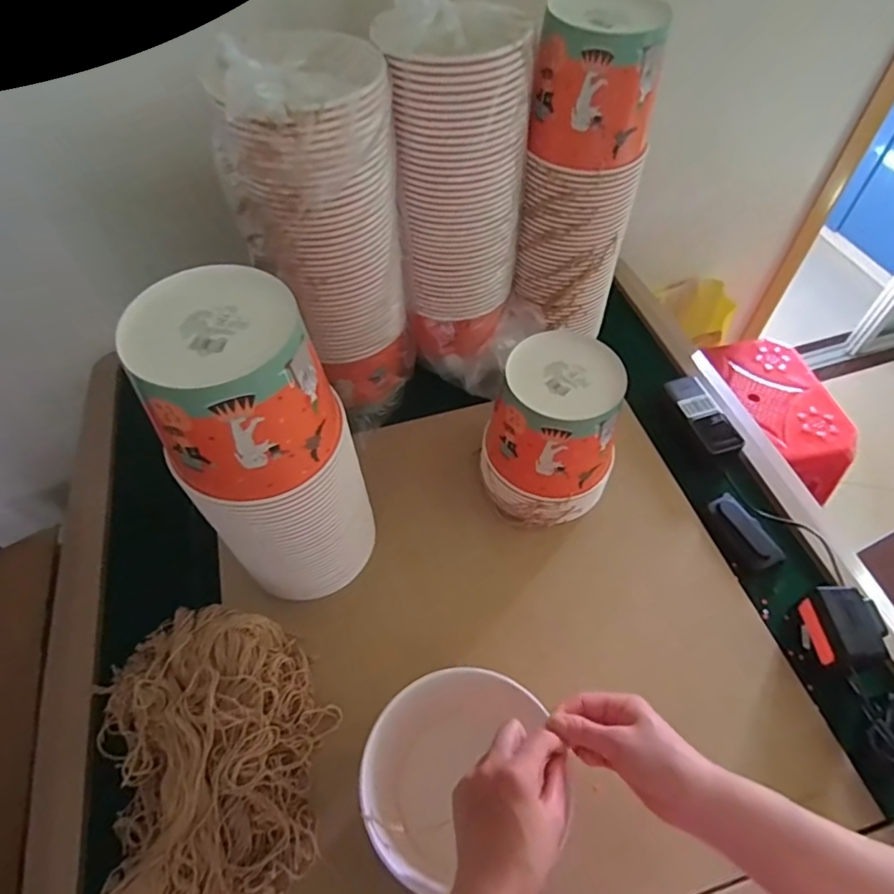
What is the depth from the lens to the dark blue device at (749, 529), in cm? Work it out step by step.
Edge pixels: (714, 499), (768, 569)
Physical size across the view: about 10.9 cm
Size in the image = sqrt((768 - 714)^2 + (569 - 499)^2) = 88 px
Focal length: about 560 px
Depth = focal length * physical size / size in the image = 560 * 10.9 / 88 = 69.4 cm
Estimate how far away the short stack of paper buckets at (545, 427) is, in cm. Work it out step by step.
Edge pixels: (553, 329), (553, 524)
Physical size across the view: about 23.3 cm
Size in the image = 524 - 329 = 195 px
Depth = focal length * physical size / size in the image = 560 * 23.3 / 195 = 66.9 cm
